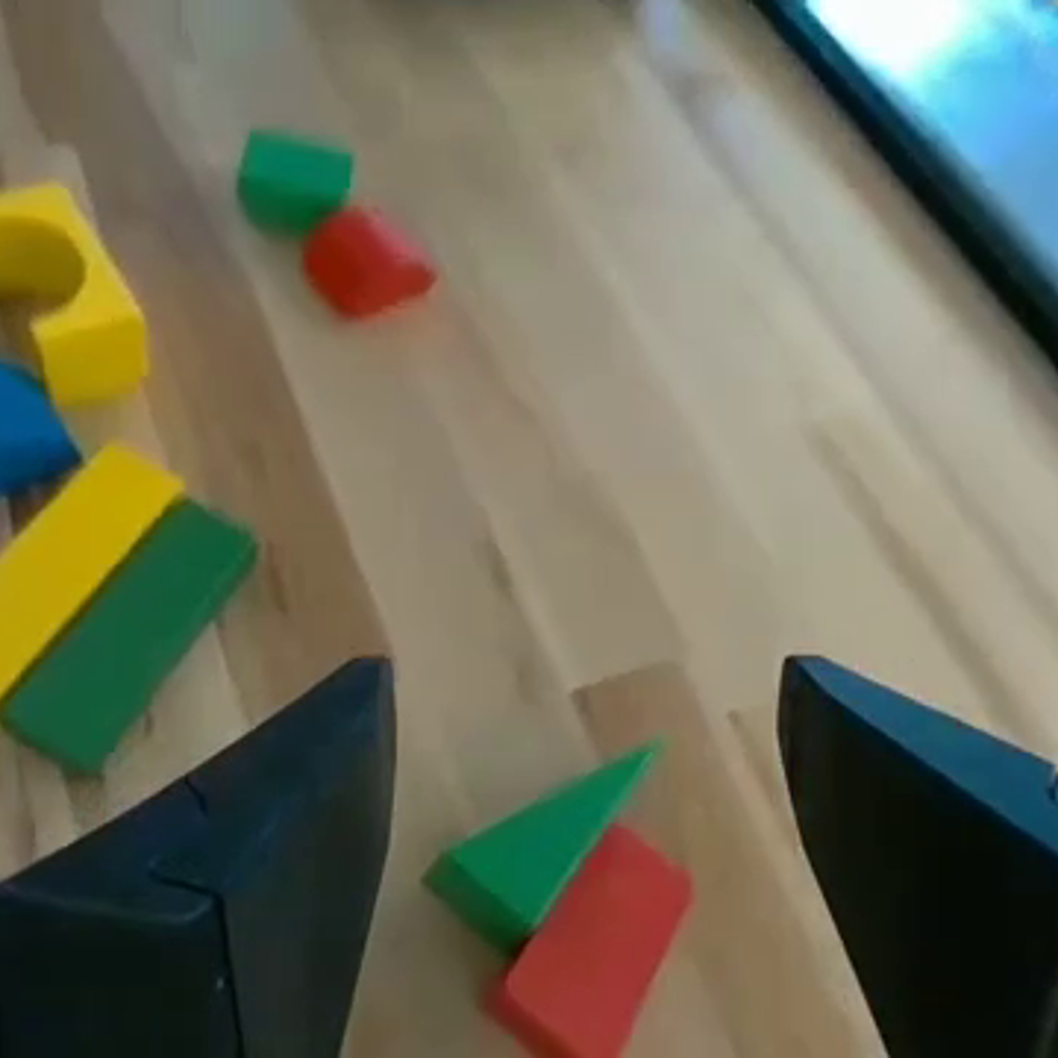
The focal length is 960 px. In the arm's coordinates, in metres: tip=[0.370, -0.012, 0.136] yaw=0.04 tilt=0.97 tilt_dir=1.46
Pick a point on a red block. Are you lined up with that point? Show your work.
Red block: pixel (598, 924)
Going straight down, the gripper lands at: (419, 940)
Offset right in the image ~ 0.039 m
Offset up in the image ~ 0.002 m
Image right, in the arm's axes = (cos(yaw), sin(yaw)) = (cos(0.04), sin(0.04)) = (0.999, 0.040)
Image up, in the arm's axes = (-sin(yaw), cos(yaw)) = (-0.040, 0.999)
Move = offset right * image right + offset up * image up = 0.039 * (0.999, 0.040) + 0.002 * (-0.040, 0.999) = (0.039, 0.004) m
Target = tip + move = (0.370, -0.012) + (0.039, 0.004) = (0.409, -0.008) m
Length of the move = sqrt(0.039**2 + 0.004**2) = 0.039 m
Lined up (within 0.02 m)? 0.039 >= 0.02, so no
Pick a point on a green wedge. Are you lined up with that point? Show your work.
Green wedge: pixel (545, 839)
Going straight down, the gripper lands at: (419, 940)
Offset right in the image ~ 0.024 m
Offset up in the image ~ 0.018 m
Image right, in the arm's axes = (cos(yaw), sin(yaw)) = (cos(0.04), sin(0.04)) = (0.999, 0.040)
Image up, in the arm's axes = (-sin(yaw), cos(yaw)) = (-0.040, 0.999)
Move = offset right * image right + offset up * image up = 0.024 * (0.999, 0.040) + 0.018 * (-0.040, 0.999) = (0.023, 0.019) m
Target = tip + move = (0.370, -0.012) + (0.023, 0.019) = (0.393, 0.007) m
Length of the move = sqrt(0.023**2 + 0.019**2) = 0.030 m
Lined up (within 0.02 m)? 0.030 >= 0.02, so no
